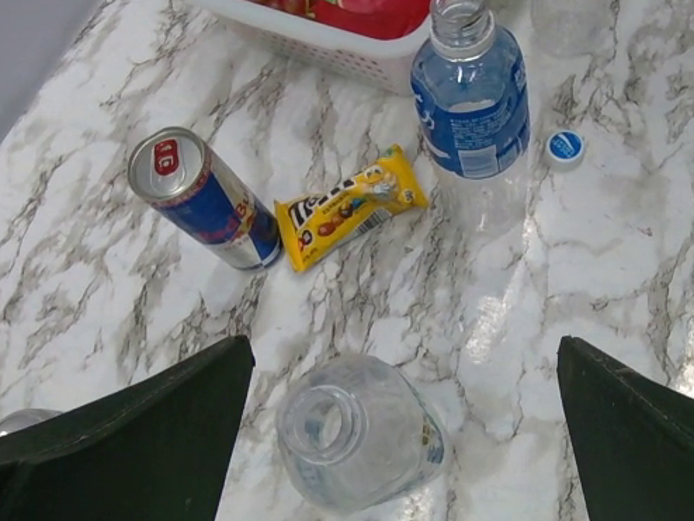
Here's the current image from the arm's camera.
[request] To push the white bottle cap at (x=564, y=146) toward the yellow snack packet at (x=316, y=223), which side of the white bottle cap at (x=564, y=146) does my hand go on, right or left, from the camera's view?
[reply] Right.
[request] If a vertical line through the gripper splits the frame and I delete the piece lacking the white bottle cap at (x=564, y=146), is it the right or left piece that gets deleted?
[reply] Left.
